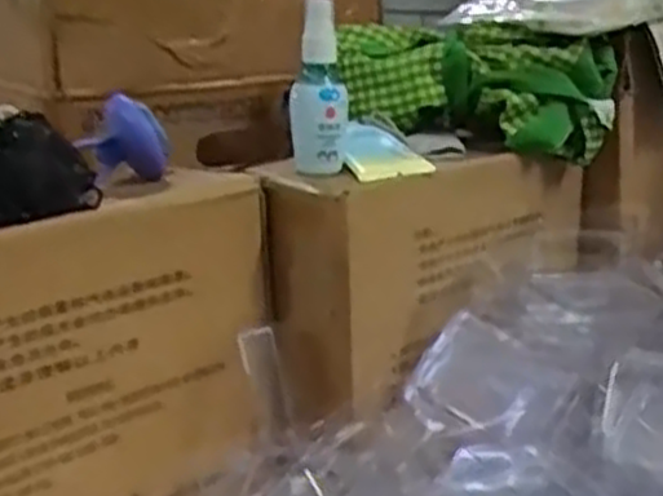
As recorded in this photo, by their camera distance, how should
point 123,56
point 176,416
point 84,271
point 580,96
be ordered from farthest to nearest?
point 123,56 > point 580,96 > point 176,416 > point 84,271

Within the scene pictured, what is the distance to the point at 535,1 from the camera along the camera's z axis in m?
0.754

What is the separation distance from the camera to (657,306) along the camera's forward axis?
0.648 m

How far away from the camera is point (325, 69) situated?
66.8cm

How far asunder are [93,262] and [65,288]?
0.022 meters

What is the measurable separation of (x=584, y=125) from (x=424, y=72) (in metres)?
0.130

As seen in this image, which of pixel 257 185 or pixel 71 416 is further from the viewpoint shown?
pixel 257 185

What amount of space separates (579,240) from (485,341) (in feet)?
0.687

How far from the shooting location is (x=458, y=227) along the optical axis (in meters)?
0.718

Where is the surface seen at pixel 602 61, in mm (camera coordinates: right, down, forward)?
(210, -145, 759)

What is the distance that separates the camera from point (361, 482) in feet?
1.927

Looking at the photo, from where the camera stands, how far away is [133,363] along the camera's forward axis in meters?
0.621

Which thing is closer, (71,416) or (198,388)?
(71,416)

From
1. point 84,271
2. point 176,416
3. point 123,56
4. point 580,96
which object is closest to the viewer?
point 84,271

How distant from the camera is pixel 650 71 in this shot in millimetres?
789

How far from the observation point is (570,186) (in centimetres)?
82.1

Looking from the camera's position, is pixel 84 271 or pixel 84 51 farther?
pixel 84 51

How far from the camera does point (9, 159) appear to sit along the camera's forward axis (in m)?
0.561

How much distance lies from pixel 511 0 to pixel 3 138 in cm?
40.6

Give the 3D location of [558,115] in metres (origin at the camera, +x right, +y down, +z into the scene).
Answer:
(0.173, -0.101, 0.745)

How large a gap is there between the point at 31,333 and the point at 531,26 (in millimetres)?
432

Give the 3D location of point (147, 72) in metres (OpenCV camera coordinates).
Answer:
(-0.157, -0.150, 0.854)

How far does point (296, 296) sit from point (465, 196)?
0.475ft
